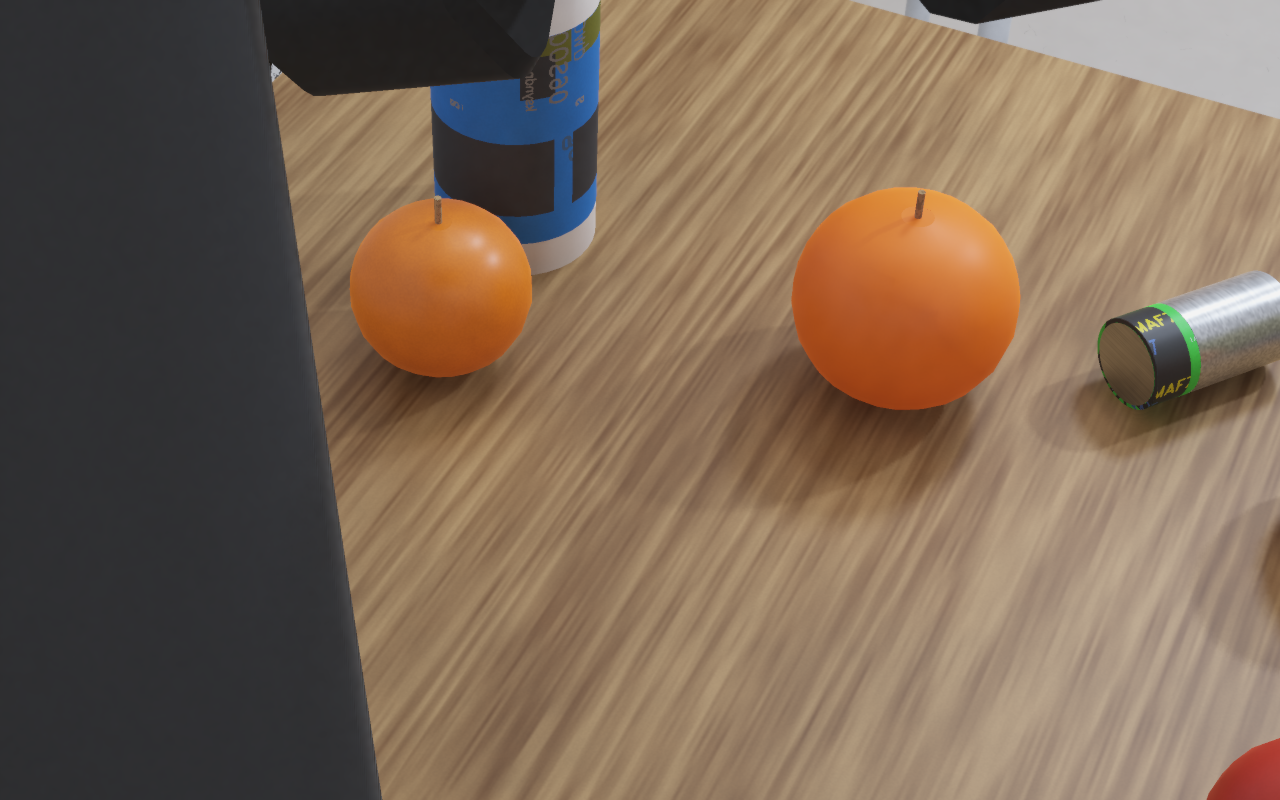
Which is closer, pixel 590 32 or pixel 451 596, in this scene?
pixel 451 596

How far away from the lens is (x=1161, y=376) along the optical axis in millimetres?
703

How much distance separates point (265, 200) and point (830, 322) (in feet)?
1.428

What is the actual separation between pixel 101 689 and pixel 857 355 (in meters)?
0.439

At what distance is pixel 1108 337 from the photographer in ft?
2.366

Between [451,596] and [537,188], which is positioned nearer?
[451,596]

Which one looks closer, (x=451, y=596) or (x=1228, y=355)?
(x=451, y=596)

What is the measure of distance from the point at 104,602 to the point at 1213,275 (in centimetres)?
59.2

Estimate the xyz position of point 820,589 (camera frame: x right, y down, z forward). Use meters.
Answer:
(0.057, 0.060, 0.658)

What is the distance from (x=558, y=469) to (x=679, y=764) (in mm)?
126

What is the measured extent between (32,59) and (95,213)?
0.020 metres

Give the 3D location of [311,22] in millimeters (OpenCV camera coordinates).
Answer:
(-71, -82, 453)

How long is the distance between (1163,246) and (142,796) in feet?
1.928

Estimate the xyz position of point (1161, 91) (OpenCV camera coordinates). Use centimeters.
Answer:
(21.6, -12.8, 86.6)

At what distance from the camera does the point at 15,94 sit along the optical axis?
23.1cm

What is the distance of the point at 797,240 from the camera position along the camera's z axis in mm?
786

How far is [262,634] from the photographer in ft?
0.913

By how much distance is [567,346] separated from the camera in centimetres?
73.8

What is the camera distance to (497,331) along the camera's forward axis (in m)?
0.697

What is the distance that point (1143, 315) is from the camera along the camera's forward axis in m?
0.711

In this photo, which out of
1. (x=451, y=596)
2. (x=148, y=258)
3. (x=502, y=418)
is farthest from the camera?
(x=502, y=418)

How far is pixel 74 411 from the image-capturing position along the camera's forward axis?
25.0 centimetres

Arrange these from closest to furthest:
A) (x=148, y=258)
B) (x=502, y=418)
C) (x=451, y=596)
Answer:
(x=148, y=258)
(x=451, y=596)
(x=502, y=418)
